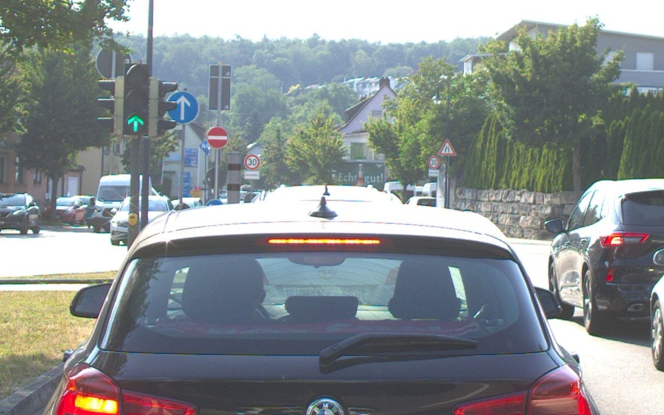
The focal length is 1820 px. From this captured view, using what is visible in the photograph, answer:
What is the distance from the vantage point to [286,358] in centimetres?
495

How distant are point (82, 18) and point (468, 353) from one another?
1216 centimetres

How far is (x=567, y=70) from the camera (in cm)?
6143

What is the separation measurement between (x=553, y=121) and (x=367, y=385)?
187 ft

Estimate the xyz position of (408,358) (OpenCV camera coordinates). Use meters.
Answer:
(0.21, 0.40, 4.92)

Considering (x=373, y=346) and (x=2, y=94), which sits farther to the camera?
(x=2, y=94)

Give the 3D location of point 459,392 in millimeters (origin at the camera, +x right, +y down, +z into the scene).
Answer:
(348, 502, 4979)

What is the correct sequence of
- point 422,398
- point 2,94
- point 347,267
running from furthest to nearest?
1. point 2,94
2. point 347,267
3. point 422,398

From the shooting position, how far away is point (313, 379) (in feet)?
16.1

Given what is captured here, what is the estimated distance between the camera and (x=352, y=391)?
4.89 m

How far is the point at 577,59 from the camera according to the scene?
199 feet

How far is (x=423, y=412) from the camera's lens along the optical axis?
4.86 m

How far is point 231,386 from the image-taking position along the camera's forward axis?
4.88 meters

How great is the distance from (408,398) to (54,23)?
42.0 ft

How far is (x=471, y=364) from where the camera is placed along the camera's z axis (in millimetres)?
5049

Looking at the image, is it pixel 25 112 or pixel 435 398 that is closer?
pixel 435 398

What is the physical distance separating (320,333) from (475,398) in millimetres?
679

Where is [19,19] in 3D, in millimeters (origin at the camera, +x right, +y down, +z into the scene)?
(-3213, -1922, 18710)

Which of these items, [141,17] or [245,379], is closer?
[245,379]

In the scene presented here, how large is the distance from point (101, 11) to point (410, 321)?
1418 cm

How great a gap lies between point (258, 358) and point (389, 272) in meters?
0.51

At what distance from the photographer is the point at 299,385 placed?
193 inches

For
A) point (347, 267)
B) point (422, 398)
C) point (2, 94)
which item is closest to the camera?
point (422, 398)
